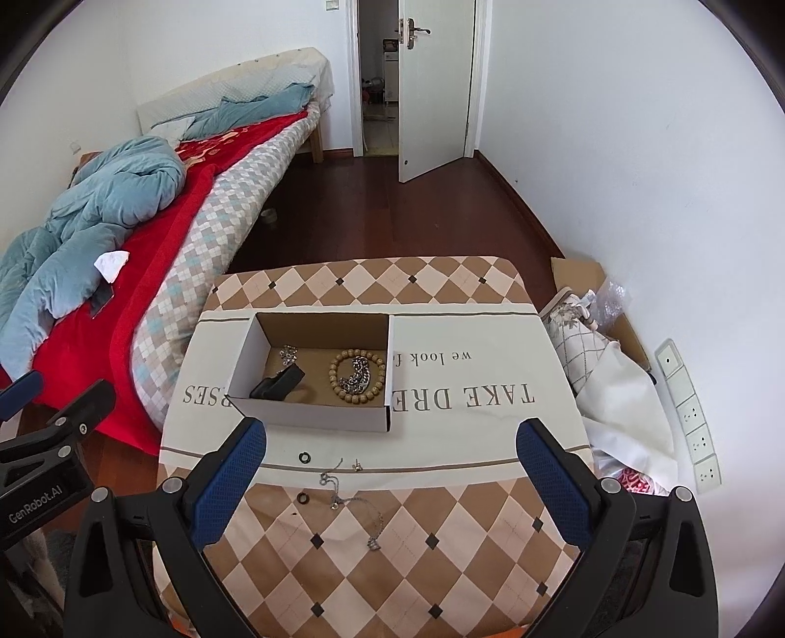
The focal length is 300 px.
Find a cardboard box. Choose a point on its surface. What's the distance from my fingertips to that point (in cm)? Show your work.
Where the fingertips would meet: at (392, 417), depth ≈ 12.9 cm
Cardboard box: at (320, 335), depth ≈ 39.2 cm
Ahead = object depth - fingertip depth = 39.2 - 12.9 = 26.3 cm
Right of the fingertips ≈ -9.3 cm
Down from the fingertips ≈ -3.4 cm
Distance = √(ahead² + right² + down²) = √(26.3² + (-9.3)² + (-3.4)²) = 28.1 cm
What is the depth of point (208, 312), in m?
0.460
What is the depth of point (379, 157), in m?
2.037
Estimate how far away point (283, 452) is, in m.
0.322
